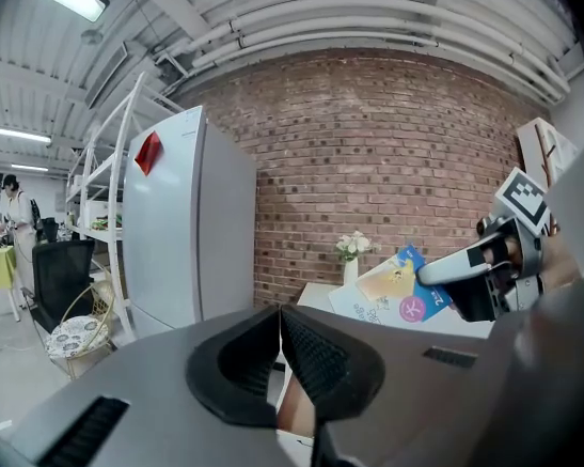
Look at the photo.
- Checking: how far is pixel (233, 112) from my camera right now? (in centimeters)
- Around 109.1 cm.
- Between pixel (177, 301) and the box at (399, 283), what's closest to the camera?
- The box at (399, 283) sits closer.
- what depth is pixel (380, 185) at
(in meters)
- 0.894 m, roughly.
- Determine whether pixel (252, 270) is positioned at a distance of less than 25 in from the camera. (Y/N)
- N
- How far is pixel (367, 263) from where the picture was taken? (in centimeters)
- About 93.7 cm from the camera.
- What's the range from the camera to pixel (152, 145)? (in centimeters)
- I'd say 46.3 cm.
